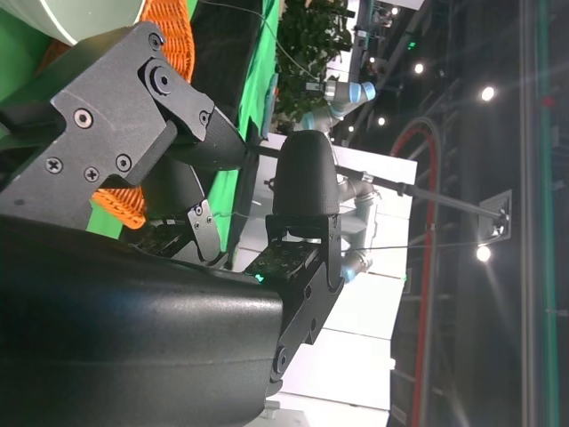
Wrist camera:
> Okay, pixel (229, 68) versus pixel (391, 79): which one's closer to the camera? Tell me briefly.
Weighing pixel (229, 68) against pixel (391, 79) for camera distance, the nearer is pixel (229, 68).
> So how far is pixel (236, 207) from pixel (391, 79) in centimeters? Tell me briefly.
The Euclidean distance from pixel (236, 207) to pixel (391, 79) measures 523 cm.
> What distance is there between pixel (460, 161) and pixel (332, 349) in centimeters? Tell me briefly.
The Euclidean distance from pixel (460, 161) to pixel (332, 349) measures 307 cm.
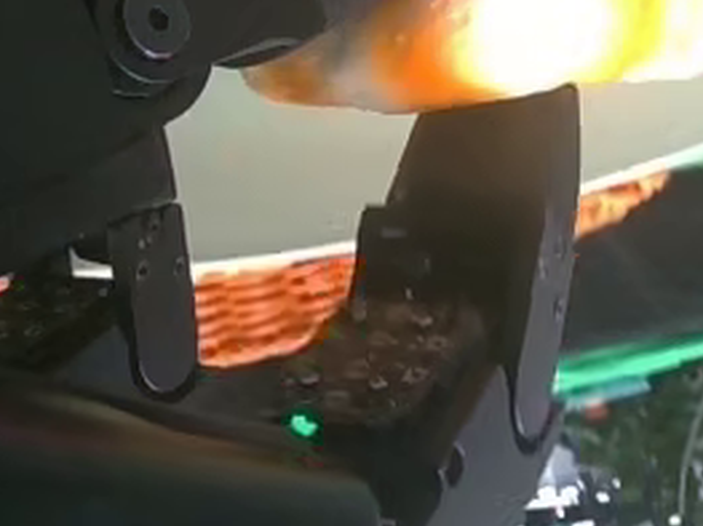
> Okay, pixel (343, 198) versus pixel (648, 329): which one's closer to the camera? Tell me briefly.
Weighing pixel (343, 198) against pixel (648, 329) for camera distance, the nearer is pixel (343, 198).
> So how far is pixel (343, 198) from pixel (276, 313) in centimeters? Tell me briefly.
The Euclidean distance from pixel (343, 198) to pixel (276, 313) measures 20 cm.
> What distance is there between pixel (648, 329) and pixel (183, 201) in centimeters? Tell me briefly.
The Euclidean distance from pixel (648, 329) to pixel (183, 201) measures 83 cm.
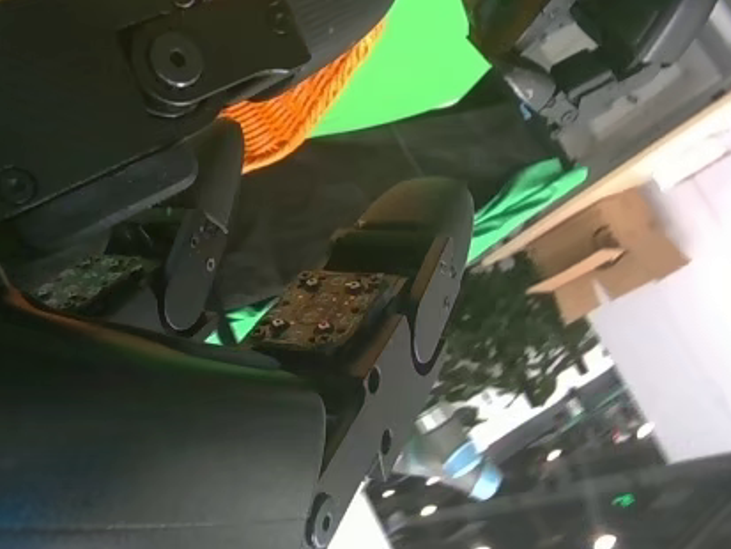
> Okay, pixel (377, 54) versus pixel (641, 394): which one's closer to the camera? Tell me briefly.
Weighing pixel (377, 54) against pixel (641, 394) for camera distance, the nearer is pixel (377, 54).
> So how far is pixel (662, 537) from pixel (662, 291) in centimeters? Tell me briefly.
The Euclidean distance from pixel (662, 537) to pixel (662, 291) measures 266 cm.
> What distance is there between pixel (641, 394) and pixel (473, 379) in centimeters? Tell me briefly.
The Euclidean distance from pixel (641, 394) to pixel (473, 379) measures 167 cm.
